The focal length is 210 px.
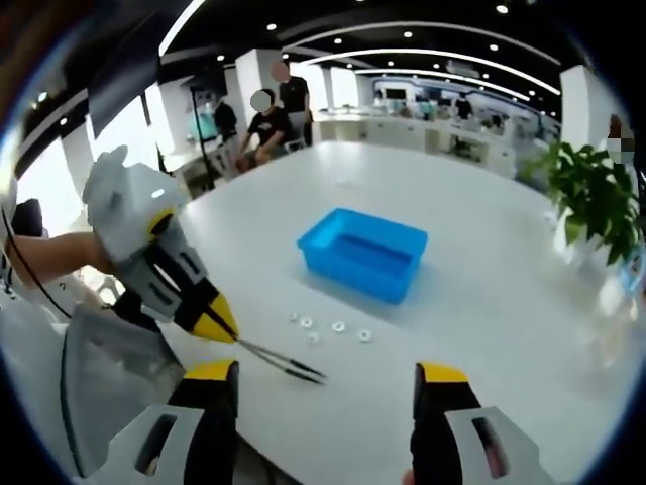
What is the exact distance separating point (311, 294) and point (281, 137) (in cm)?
192.7

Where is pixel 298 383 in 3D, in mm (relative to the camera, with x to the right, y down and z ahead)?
(-30, 140, 208)

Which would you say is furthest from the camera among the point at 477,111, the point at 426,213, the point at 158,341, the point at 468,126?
the point at 477,111

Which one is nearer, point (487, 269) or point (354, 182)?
point (487, 269)

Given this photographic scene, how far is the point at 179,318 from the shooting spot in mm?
150

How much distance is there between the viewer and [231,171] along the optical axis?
2.013 meters

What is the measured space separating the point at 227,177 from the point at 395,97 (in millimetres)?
3993

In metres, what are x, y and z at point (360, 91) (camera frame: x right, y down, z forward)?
(0.932, -4.404, 4.347)

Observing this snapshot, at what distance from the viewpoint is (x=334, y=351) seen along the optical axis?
23.5 cm

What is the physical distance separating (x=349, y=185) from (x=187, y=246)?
500mm

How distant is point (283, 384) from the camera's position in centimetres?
20.7

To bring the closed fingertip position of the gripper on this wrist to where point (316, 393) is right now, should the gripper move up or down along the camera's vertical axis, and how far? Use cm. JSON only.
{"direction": "down", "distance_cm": 8.4}

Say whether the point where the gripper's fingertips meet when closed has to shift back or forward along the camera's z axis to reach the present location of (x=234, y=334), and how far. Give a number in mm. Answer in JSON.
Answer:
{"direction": "forward", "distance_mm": 68}

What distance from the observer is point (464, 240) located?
0.363 meters

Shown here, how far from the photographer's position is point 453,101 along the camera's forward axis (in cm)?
312.4

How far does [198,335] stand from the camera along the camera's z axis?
0.160 metres

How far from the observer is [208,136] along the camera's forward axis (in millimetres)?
1438

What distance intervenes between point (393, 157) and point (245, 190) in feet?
1.967

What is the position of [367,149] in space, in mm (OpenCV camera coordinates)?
(201, -518, 912)

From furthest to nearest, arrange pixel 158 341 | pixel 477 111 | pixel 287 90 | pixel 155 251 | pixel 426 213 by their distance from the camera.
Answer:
1. pixel 477 111
2. pixel 287 90
3. pixel 426 213
4. pixel 158 341
5. pixel 155 251

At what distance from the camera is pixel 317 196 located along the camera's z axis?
54.6 centimetres

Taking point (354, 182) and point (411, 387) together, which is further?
point (354, 182)

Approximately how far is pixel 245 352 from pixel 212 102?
1.987m

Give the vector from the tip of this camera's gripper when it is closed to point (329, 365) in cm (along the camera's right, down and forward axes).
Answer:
(0.0, 6.0, 9.7)

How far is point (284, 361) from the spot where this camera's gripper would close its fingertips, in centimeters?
13.1

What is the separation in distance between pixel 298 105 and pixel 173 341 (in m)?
2.302

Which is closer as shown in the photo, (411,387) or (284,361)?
(411,387)
